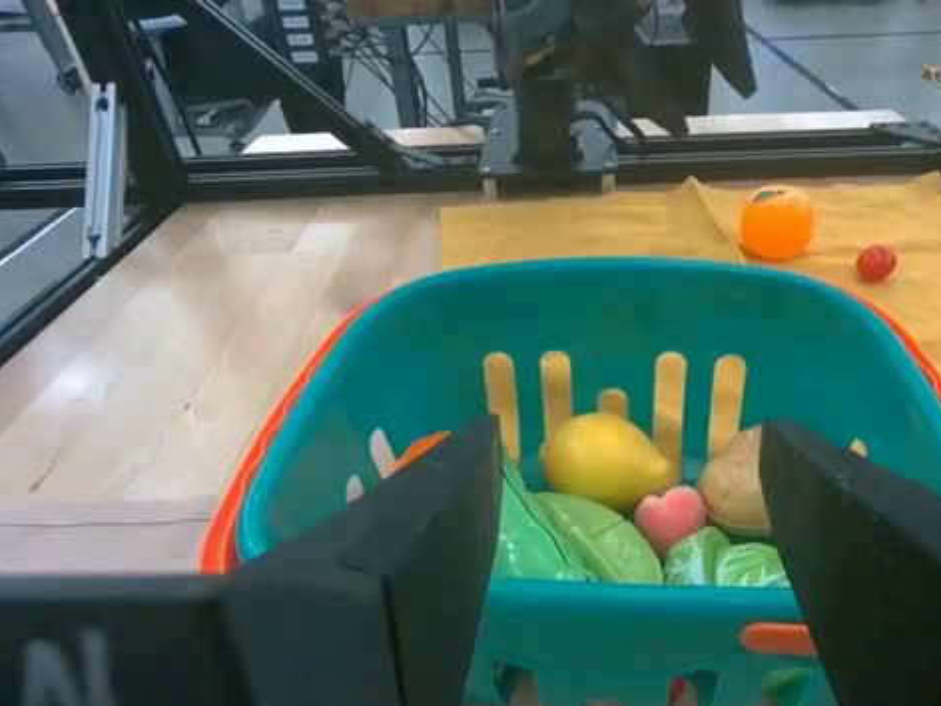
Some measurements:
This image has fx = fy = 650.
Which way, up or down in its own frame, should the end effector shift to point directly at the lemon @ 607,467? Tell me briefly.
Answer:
The gripper should go down.
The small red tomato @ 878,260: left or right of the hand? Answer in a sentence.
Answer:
In this image, the small red tomato @ 878,260 sits on the gripper's right.
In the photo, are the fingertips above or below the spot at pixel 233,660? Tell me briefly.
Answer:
In the photo, the fingertips are above the spot at pixel 233,660.
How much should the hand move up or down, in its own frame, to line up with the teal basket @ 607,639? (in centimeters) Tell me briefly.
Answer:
It's 6.2 cm down.
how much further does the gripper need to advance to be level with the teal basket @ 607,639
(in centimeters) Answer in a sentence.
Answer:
The gripper's remaining advance to be level with the teal basket @ 607,639 is 2.5 cm.
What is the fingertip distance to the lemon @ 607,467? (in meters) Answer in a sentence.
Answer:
Right now, the lemon @ 607,467 is 0.166 m from the gripper tips.
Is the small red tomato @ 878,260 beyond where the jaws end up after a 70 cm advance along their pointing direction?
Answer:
No.
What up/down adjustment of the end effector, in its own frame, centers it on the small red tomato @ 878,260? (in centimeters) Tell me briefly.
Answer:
The gripper should go 3.9 cm down.
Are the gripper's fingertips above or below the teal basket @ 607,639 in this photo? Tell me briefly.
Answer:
In the photo, the gripper's fingertips are above the teal basket @ 607,639.
